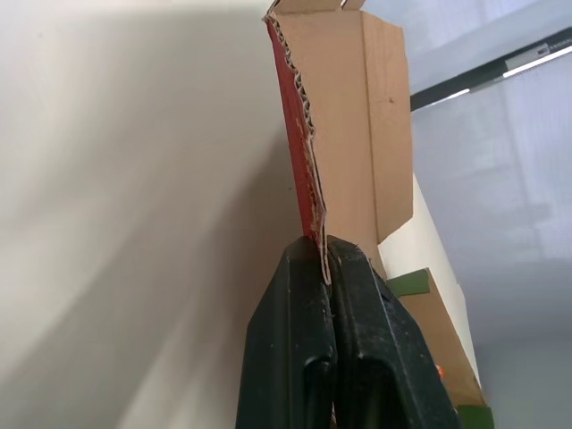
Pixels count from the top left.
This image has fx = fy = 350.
> how about the point at (188,335), is it farther than 7 inches from the camera
no
> how about the point at (487,30), is it farther than 40 inches from the camera
no
> how about the point at (79,60), is it farther than 10 inches from the camera
no
> how about the point at (551,33), is it farther than 20 inches from the camera
yes
> how about the point at (510,216), is it farther than 62 inches from the camera
no
> how about the point at (113,90), is it farther than 9 inches from the camera
no
> Depth of the point at (534,63) from the viewer, in inches? Leave out the unit.
26.0
